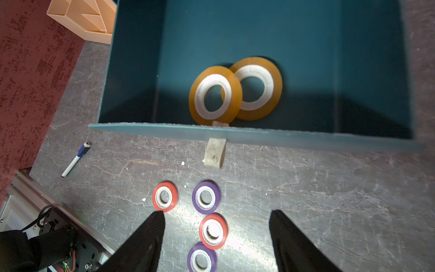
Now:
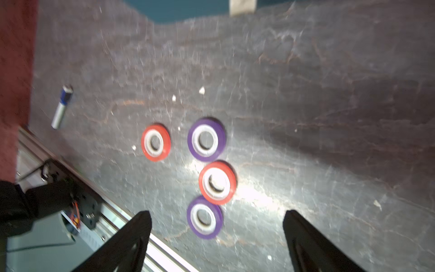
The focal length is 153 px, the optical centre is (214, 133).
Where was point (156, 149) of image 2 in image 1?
[165, 202]
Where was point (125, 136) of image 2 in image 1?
[137, 189]
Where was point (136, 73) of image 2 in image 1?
[153, 141]
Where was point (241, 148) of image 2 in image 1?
[231, 204]
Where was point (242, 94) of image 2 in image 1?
[232, 166]
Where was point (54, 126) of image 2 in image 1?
[64, 174]
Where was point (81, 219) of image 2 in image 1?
[76, 270]
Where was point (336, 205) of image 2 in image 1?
hidden
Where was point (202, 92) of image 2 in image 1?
[204, 161]
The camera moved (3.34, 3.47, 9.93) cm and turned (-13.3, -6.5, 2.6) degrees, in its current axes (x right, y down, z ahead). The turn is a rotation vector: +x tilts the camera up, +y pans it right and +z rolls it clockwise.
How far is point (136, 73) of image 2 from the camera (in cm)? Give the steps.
In image 1: (153, 141)
Lens distortion: small
Corrected for the turn = (153, 141) rotated by (13.3, 6.5, -2.6) degrees = (171, 108)
Parallax in x = 171 - 136 = 35 px
Pixels from centre = 171 - 214 = -43 px
Depth = (focal length · move right - pixels from centre · move ahead) / parallax = (153 · 3.34 - (-43) · 9.93) / 35 = (511.02 - (-426.99)) / 35 = 938.01 / 35 = 26.8 cm
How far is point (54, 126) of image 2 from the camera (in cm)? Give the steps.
In image 1: (64, 174)
Lens distortion: small
Corrected for the turn = (64, 174) rotated by (13.3, 6.5, -2.6) degrees = (100, 141)
Parallax in x = 100 - 54 = 46 px
Pixels from centre = 100 - 214 = -114 px
Depth = (focal length · move right - pixels from centre · move ahead) / parallax = (153 · 3.34 - (-114) · 9.93) / 46 = (511.02 - (-1132.02)) / 46 = 1643.04 / 46 = 35.7 cm
